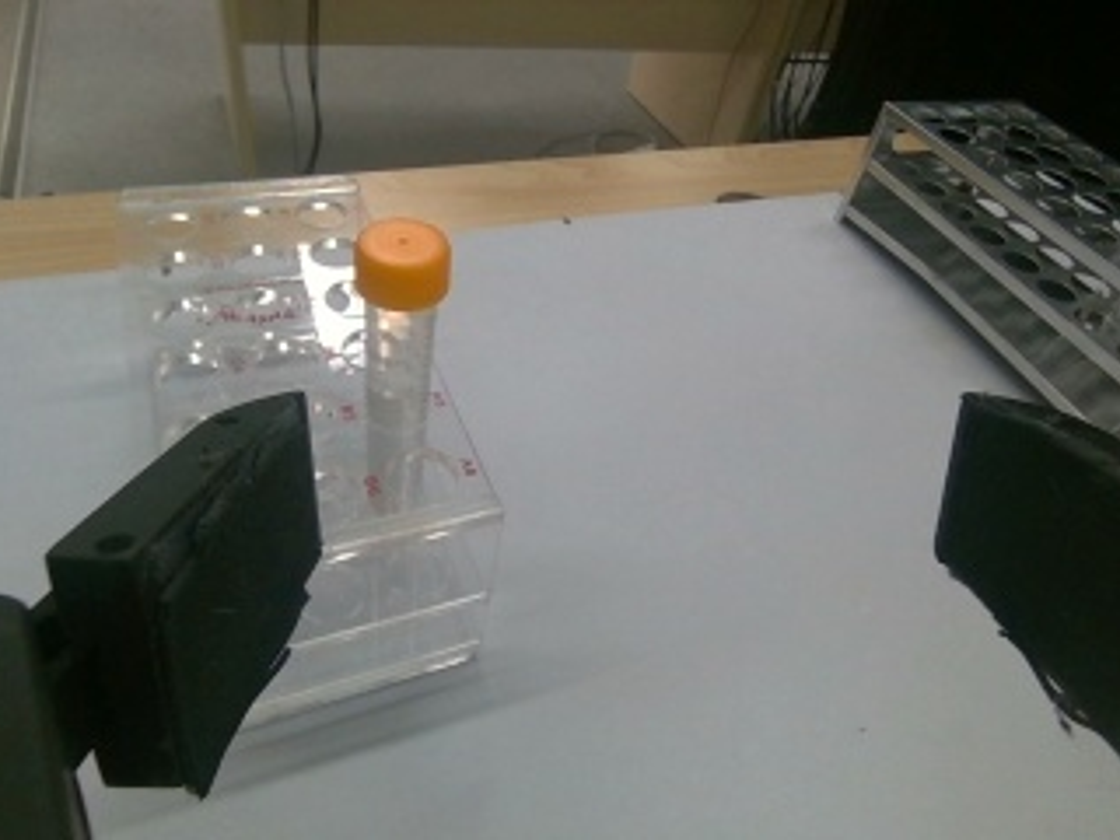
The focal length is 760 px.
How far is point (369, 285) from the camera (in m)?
0.163
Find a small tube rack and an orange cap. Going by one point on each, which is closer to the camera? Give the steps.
Small tube rack: at (236, 271), depth ≈ 23.2 cm
Orange cap: at (404, 250), depth ≈ 16.2 cm
Depths: 16.2 < 23.2
Answer: orange cap
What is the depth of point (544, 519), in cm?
27.0
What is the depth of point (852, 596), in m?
0.268
